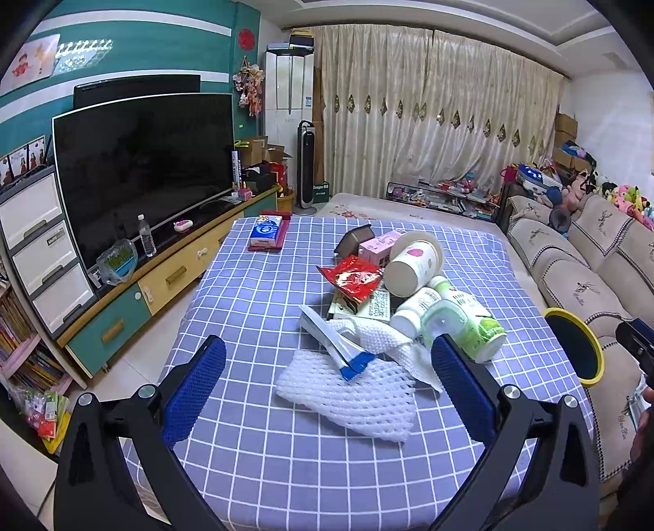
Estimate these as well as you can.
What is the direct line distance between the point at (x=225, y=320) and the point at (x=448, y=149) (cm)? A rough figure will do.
~291 cm

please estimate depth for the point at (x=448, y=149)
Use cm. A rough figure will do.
Close to 235 cm.

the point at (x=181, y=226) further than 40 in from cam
Yes

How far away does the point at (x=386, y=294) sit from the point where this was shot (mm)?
Roughly 340 mm.

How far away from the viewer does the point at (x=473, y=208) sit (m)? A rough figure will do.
Approximately 2.25 m.

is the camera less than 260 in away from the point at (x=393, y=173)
Yes

